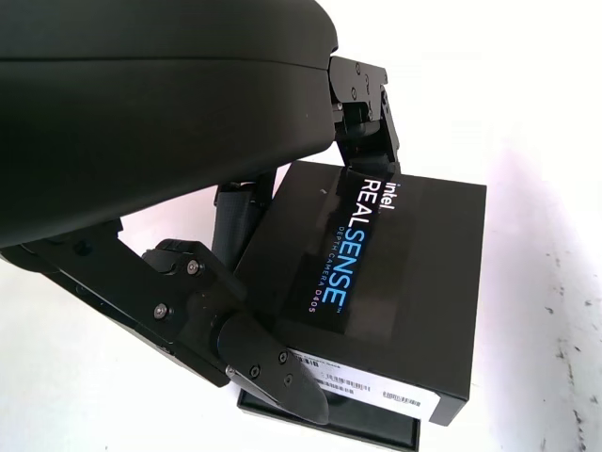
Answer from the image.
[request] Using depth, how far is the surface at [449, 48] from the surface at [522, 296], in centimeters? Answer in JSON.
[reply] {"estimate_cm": 26.2}
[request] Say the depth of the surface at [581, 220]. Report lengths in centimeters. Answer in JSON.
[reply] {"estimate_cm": 29.4}
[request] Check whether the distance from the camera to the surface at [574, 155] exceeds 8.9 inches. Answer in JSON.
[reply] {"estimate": true}
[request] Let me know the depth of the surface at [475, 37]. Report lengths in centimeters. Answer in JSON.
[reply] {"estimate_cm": 39.0}
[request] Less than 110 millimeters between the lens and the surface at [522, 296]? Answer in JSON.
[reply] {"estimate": false}
